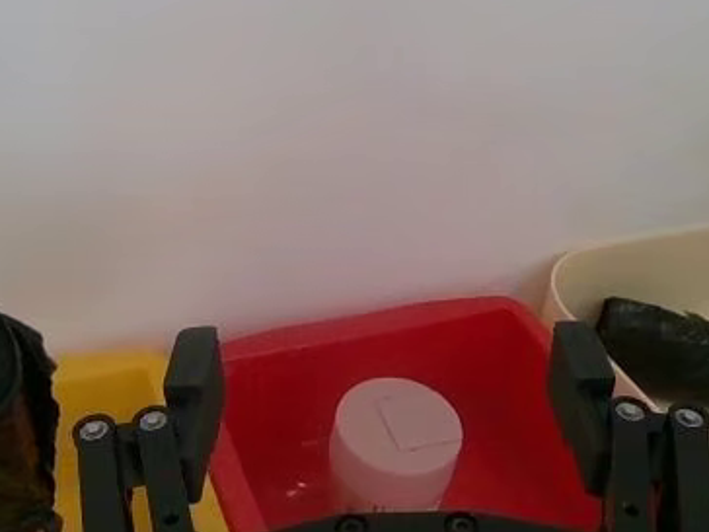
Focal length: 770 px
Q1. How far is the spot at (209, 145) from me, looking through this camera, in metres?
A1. I'd estimate 0.306 metres.

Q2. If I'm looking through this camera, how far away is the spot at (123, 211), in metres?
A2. About 0.310 metres from the camera.

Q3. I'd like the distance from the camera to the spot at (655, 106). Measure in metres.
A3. The camera is 0.408 metres from the spot at (655, 106).

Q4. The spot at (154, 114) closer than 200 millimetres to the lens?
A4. no

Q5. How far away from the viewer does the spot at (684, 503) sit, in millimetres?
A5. 134 millimetres from the camera.

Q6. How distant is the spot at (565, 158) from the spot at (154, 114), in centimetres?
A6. Just about 21.5 centimetres.

